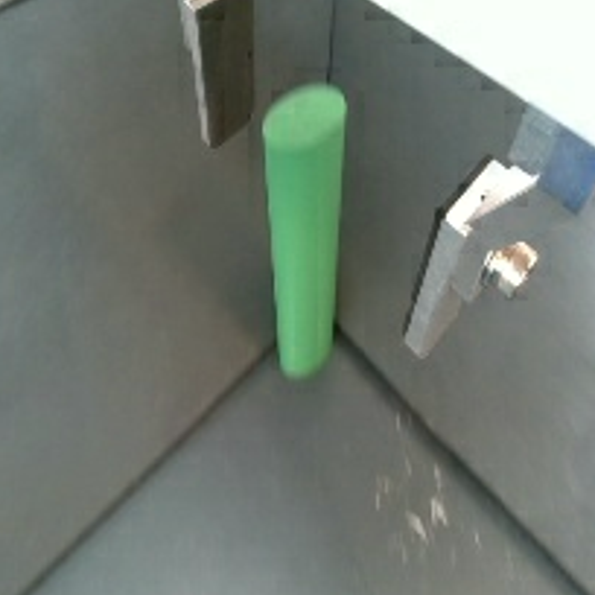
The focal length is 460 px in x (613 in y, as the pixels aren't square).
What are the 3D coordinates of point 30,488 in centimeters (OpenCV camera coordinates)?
(-15.1, 8.1, 25.1)

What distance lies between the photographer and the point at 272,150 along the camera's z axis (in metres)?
0.210

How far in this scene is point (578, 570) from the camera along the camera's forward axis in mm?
249

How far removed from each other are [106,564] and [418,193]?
0.260m

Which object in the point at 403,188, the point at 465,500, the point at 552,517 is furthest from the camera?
the point at 403,188

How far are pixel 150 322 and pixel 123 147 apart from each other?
0.081 meters

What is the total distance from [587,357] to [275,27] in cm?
25.0

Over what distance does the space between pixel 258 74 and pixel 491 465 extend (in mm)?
242

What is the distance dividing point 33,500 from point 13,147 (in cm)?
14.8

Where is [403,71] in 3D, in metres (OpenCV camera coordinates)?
(0.073, -0.116, 0.314)

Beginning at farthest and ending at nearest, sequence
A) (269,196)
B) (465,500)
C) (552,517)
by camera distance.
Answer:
1. (465,500)
2. (552,517)
3. (269,196)

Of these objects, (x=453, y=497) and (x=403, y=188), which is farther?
(x=403, y=188)

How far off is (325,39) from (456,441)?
0.759ft

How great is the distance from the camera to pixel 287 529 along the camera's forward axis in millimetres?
275

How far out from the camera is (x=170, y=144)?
28.6 centimetres

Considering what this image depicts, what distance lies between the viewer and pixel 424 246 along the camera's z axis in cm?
30.0

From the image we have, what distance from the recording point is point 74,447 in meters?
0.262

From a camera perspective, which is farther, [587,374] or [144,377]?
[144,377]

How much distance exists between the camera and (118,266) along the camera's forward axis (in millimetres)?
272

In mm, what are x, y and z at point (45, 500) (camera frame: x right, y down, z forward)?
(-145, 87, 255)

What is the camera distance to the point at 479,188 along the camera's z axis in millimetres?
100

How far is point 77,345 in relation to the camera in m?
0.262

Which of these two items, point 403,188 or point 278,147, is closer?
point 278,147
